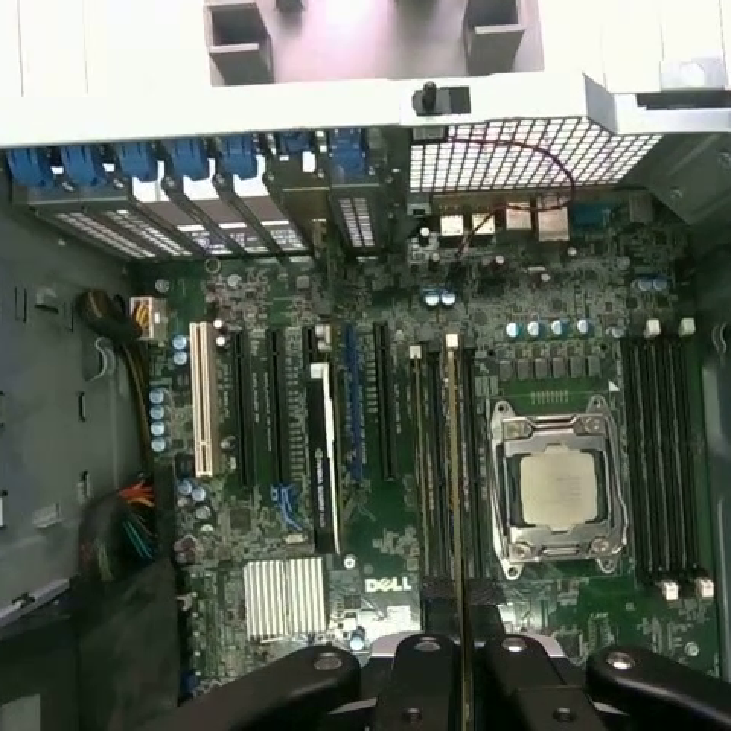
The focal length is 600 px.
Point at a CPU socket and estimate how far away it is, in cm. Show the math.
Position in the image: (556, 501)
Endpoints: (549, 414), (562, 558)
Size in the image = sqrt((562 - 549)^2 + (558 - 414)^2) = 145 px
Real size ≈ 8.3 cm
Distance from the camera = focal length * real size / size in the image = 600 * 8.3 / 145 = 34.3 cm
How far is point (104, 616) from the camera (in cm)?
25.1
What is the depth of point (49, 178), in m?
0.236
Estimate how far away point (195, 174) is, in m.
0.237
